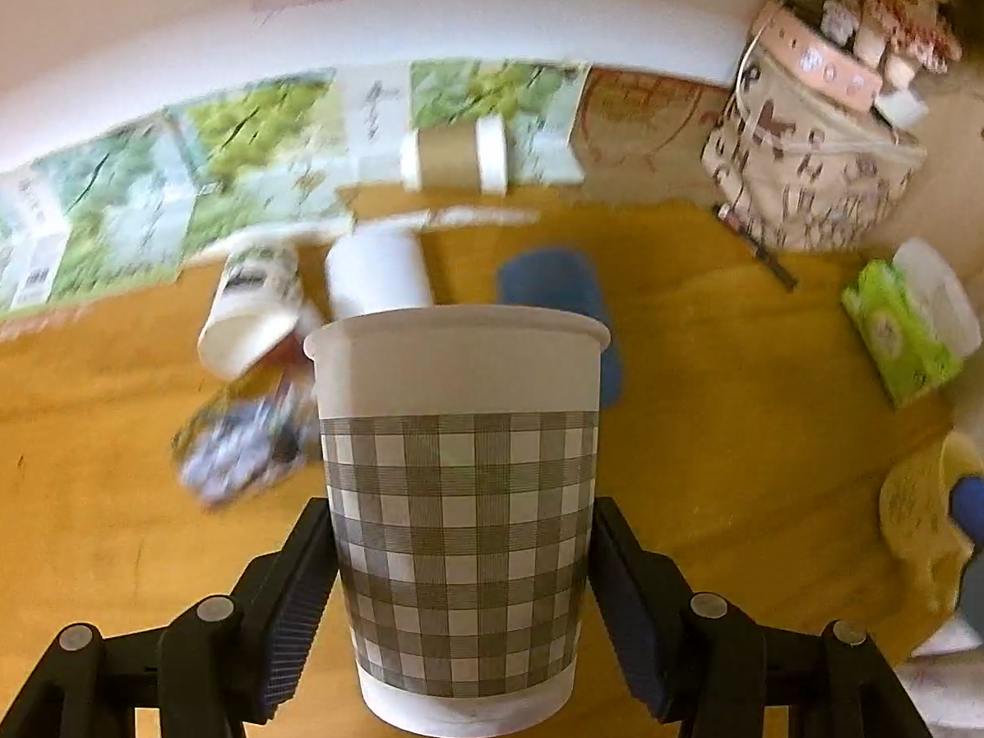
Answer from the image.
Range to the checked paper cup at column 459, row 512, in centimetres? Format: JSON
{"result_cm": 8.5}

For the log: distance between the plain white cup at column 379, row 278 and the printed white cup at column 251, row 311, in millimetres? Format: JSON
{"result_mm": 81}

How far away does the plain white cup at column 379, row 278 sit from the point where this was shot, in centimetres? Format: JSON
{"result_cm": 30.6}

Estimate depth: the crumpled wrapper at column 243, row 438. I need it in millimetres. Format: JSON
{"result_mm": 245}

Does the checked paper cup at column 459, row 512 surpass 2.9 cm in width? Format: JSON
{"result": true}

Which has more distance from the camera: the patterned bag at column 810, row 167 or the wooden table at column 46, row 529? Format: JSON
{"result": "patterned bag"}

